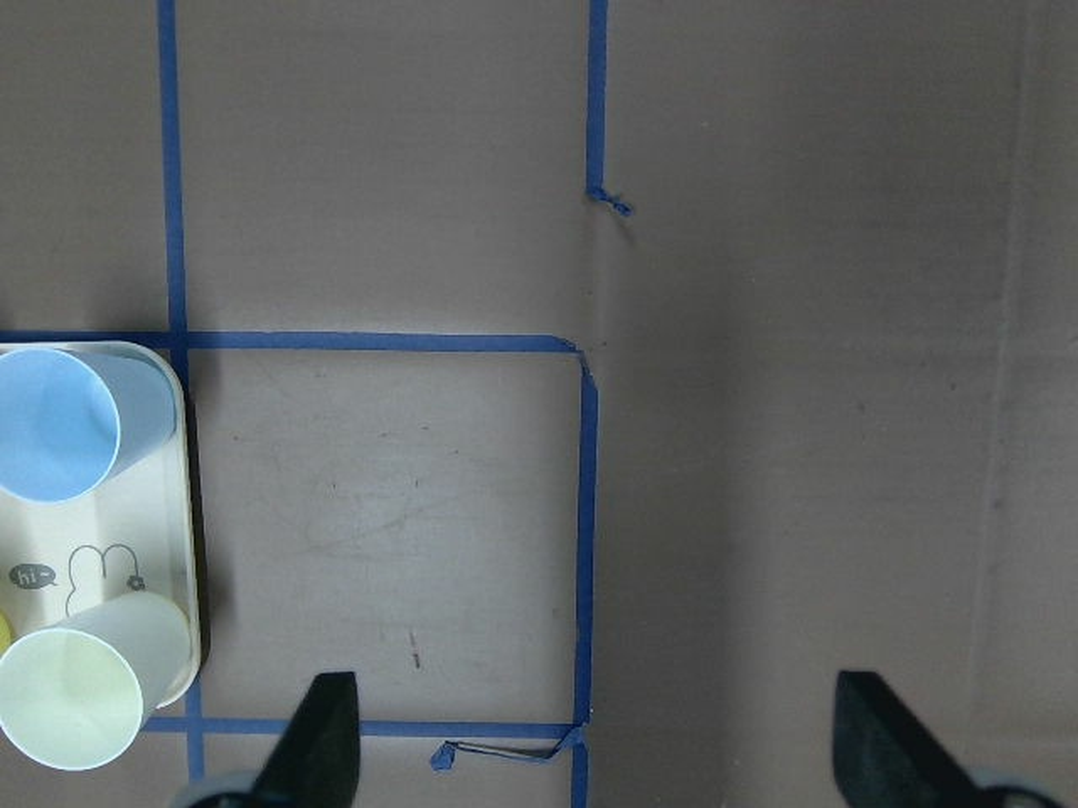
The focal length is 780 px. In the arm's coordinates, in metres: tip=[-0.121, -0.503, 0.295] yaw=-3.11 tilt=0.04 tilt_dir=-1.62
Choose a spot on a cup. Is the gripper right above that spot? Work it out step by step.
Cup: pixel (85, 680)
Going straight down, the gripper lands at: (566, 466)
Error right in the picture ≈ -0.283 m
Error up in the picture ≈ -0.118 m
Picture right, in the arm's axes = (cos(yaw), sin(yaw)) = (cos(-3.11), sin(-3.11)) = (-1.000, -0.032)
Picture up, in the arm's axes = (-sin(yaw), cos(yaw)) = (0.032, -1.000)
Move = error right × picture right + error up × picture up = -0.283 × (-1.000, -0.032) + (-0.118) × (0.032, -1.000) = (0.279, 0.127) m
New position = tip + move = (-0.121, -0.503) + (0.279, 0.127) = (0.158, -0.376) m
Length of the move = √(0.279² + 0.127²) = 0.307 m
Lined up (within 0.02 m)? 0.307 ≥ 0.02, so no
